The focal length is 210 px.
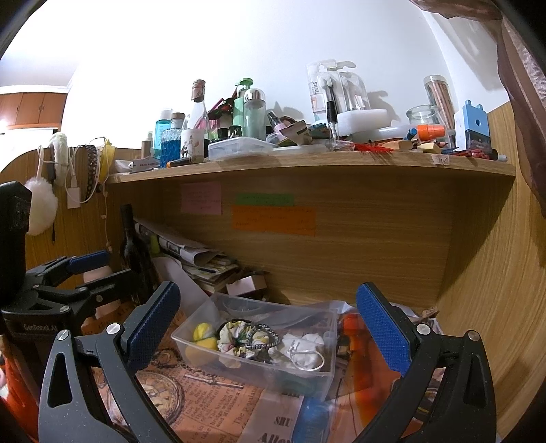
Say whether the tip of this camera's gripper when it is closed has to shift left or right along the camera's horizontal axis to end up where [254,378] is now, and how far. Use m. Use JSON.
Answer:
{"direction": "left", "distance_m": 0.022}

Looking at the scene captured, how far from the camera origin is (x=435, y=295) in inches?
13.93

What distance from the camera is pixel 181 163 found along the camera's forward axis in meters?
0.290

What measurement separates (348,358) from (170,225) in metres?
0.604

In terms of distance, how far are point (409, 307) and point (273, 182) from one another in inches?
17.22

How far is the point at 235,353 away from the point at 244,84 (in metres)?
0.524

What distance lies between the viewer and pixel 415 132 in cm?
16.1

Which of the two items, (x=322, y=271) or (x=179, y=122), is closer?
(x=179, y=122)

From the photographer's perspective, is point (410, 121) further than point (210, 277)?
No

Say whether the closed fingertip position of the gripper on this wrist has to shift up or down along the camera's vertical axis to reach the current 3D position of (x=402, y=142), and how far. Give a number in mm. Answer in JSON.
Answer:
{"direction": "up", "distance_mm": 125}

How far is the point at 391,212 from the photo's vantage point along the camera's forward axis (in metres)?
0.379

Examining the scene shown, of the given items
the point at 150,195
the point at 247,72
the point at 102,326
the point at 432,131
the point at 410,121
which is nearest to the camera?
the point at 432,131

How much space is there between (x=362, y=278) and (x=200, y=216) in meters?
0.448

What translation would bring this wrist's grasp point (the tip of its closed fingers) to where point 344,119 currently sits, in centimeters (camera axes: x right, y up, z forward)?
(9.3, 16.8, 9.7)

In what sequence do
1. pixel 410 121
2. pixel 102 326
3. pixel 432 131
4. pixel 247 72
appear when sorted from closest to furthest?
pixel 432 131 → pixel 410 121 → pixel 102 326 → pixel 247 72

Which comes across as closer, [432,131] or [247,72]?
[432,131]

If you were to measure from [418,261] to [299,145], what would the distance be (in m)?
0.365

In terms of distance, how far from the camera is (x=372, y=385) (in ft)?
0.779

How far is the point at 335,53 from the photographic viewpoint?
1.182ft

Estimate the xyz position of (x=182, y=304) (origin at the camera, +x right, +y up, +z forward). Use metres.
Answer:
(-0.193, -0.179, 0.422)

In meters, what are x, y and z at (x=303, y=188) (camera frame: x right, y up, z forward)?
(0.074, 0.078, 0.444)

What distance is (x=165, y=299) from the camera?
0.296ft

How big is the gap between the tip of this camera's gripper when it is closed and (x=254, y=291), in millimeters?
358

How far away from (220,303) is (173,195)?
0.354 m

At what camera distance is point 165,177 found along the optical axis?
12.16 inches

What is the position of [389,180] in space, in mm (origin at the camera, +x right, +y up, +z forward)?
(243, 91, 366)

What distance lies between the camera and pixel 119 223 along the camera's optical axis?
453 millimetres
